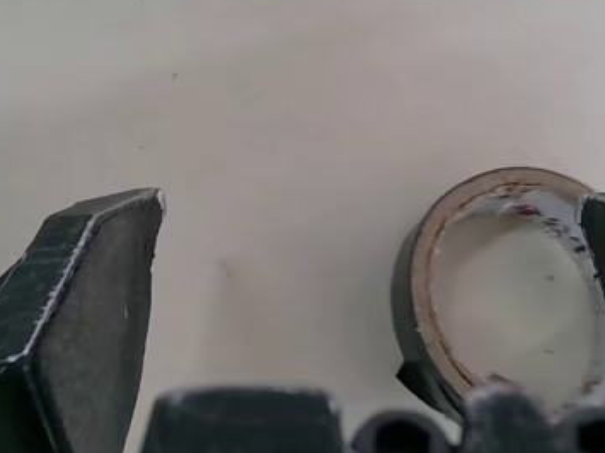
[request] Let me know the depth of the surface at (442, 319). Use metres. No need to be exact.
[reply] ~0.13 metres
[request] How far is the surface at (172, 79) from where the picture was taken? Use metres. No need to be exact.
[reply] ~0.14 metres
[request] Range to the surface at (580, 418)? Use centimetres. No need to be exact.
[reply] ~6 centimetres
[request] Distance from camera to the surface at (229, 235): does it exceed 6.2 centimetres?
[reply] yes
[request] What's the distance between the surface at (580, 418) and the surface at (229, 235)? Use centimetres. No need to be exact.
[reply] ~8 centimetres
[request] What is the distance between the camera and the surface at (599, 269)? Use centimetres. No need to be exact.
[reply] ~10 centimetres
